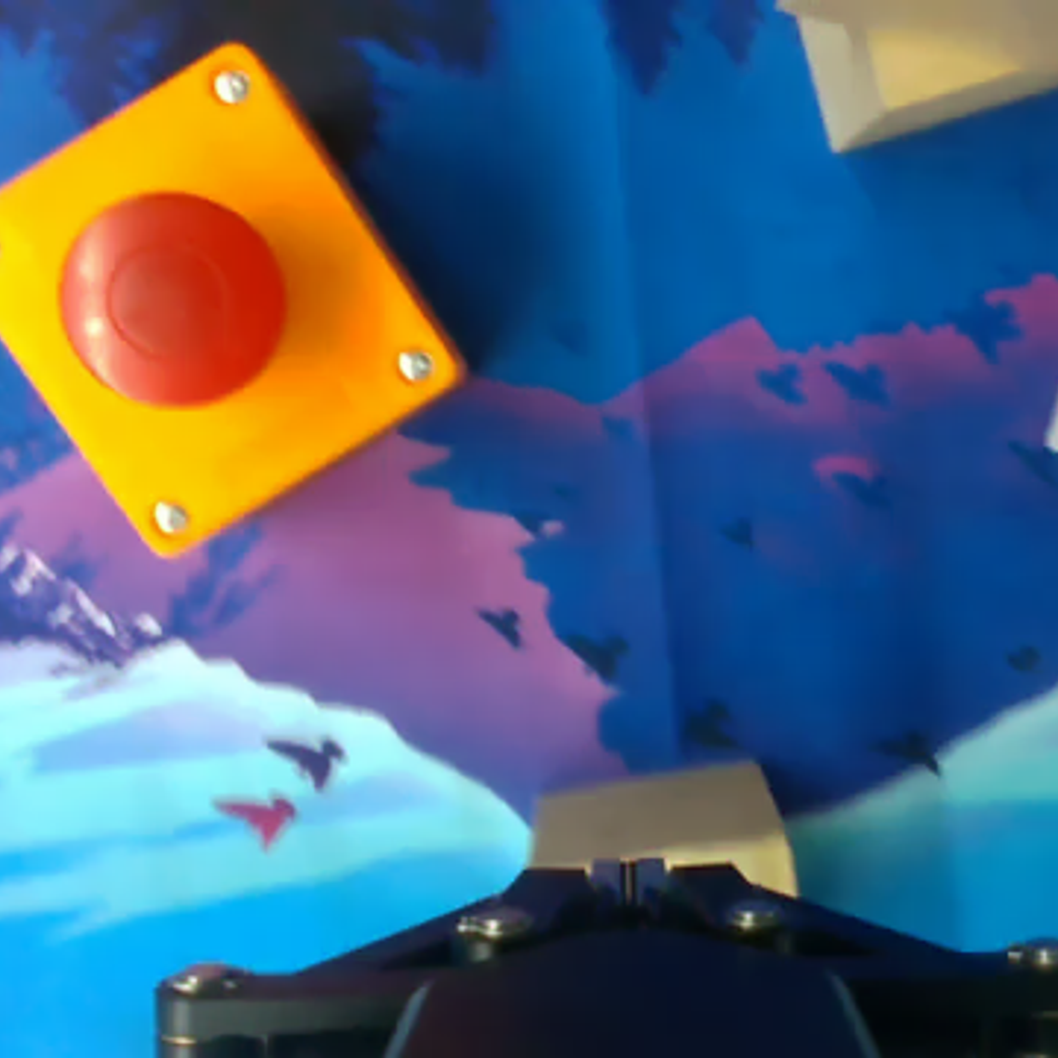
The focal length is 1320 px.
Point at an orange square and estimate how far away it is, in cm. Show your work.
Position in the image: (195, 459)
Edges: (87, 132), (310, 471)
Apparent size = √((310 − 87)² + (471 − 132)²) = 406 px
Actual size ≈ 7.8 cm
Depth = focal length × actual size ÷ apparent size = 1320 × 7.8 ÷ 406 = 25.4 cm
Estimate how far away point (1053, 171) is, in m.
0.334
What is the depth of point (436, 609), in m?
0.338
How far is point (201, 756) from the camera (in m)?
0.338
